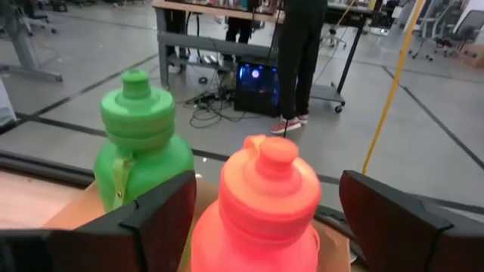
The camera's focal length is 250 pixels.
Turning the picture a quarter turn clockwise, is the orange bottle @ column 269, row 208 then above or below the green bottle @ column 140, row 147?
Answer: below
Sweeping a ruler's edge bottom-to-top across the picture, which object does it meet first, the green bottle @ column 140, row 147 or the orange bottle @ column 269, row 208?
Answer: the orange bottle
Suppose the picture is spun 180°: on which side of the green bottle @ column 140, row 147 does the orange bottle @ column 269, row 208 land, right or left?
Answer: left
Would a depth camera at this viewpoint give the green bottle @ column 140, row 147 a lesser depth reading than the orange bottle @ column 269, row 208?
Answer: no
Of the orange bottle @ column 269, row 208 and the green bottle @ column 140, row 147, is the green bottle @ column 140, row 147 the one that isn't nearer the camera?
Answer: yes
Which of the green bottle @ column 140, row 147 or the orange bottle @ column 269, row 208 survives longer if the picture is cropped downward from its top?
Answer: the orange bottle
